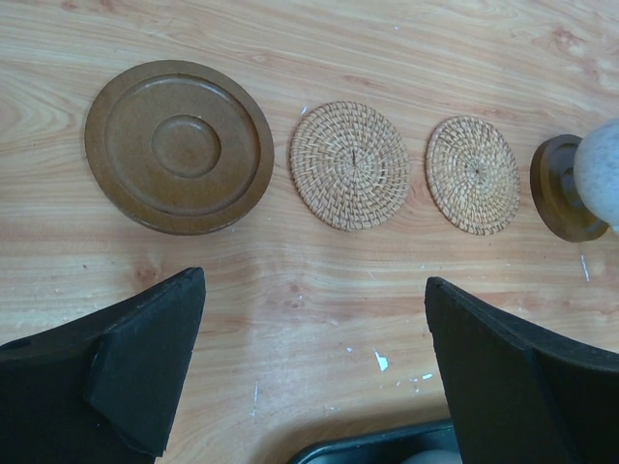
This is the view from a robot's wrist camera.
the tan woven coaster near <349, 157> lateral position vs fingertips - 23 millimeters right.
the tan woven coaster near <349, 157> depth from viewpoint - 278 millimeters.
